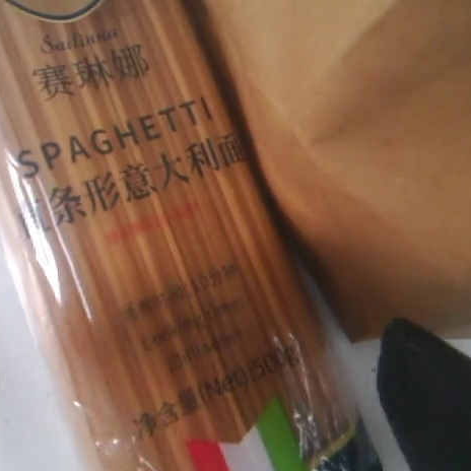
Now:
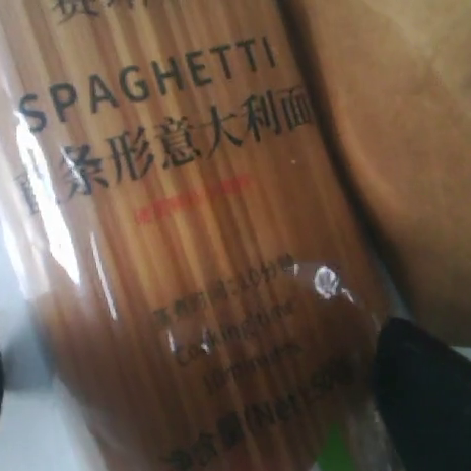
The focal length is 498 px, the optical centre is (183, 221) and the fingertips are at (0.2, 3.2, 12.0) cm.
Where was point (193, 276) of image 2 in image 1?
[153, 282]
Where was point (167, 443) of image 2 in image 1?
[137, 409]
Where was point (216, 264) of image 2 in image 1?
[172, 272]
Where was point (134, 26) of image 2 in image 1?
[103, 100]
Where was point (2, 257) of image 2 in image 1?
[3, 274]
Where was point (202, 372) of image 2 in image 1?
[164, 355]
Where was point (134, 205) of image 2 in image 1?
[106, 229]
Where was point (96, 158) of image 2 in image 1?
[76, 196]
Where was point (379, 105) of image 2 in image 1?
[277, 151]
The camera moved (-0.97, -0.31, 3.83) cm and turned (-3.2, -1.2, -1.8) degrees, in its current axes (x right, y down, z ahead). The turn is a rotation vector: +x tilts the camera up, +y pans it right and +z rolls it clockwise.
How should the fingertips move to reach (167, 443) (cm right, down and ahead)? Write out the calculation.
Same point in image 1: (137, 409)
Lens distortion: small
Without the rotation = (137, 409) rotated by (3.2, 1.2, 1.8) degrees = (143, 376)
Disparity in y = 376 − 443 = -67 px
Pixels from centre = 376 − 221 = 155 px
Depth = (focal length × move down − pixels from centre × move ahead) / disparity = (498 × (-0.31) − 155 × 3.83) / (-67) = (-154.38 − 593.65) / (-67) = -748.03 / (-67) = 11.2 cm
Right of the camera = (x − centre x) × depth / focal length = (167 − 183) × 11.2 / 498 = -0.4 cm
Down from the camera = (y − centre y) × depth / focal length = (443 − 221) × 11.2 / 498 = 5.0 cm
Offset = (right, down, depth) − fingertips = (-0.4, 5.0, 11.2) − (0.2, 3.2, 12.0) = (-0.6, 1.8, -0.8) cm
Is that point where the fingertips would close? maybe
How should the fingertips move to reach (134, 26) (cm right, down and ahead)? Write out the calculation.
Same point in image 1: (103, 100)
Lens distortion: small
Without the rotation = (103, 100) rotated by (3.2, 1.2, 1.8) degrees = (117, 68)
Disparity in y = 68 − 26 = 42 px
Pixels from centre = 68 − 221 = -153 px
Depth = (focal length × move down − pixels from centre × move ahead) / disparity = (498 × (-0.31) − (-153) × 3.83) / 42 = (-154.38 − (-585.99)) / 42 = 431.61 / 42 = 10.3 cm
Right of the camera = (x − centre x) × depth / focal length = (134 − 183) × 10.3 / 498 = -1.0 cm
Down from the camera = (y − centre y) × depth / focal length = (26 − 221) × 10.3 / 498 = -4.0 cm
Offset = (right, down, depth) − fingertips = (-1.0, -4.0, 10.3) − (0.2, 3.2, 12.0) = (-1.2, -7.2, -1.7) cm
Is that point where the fingertips would close? no
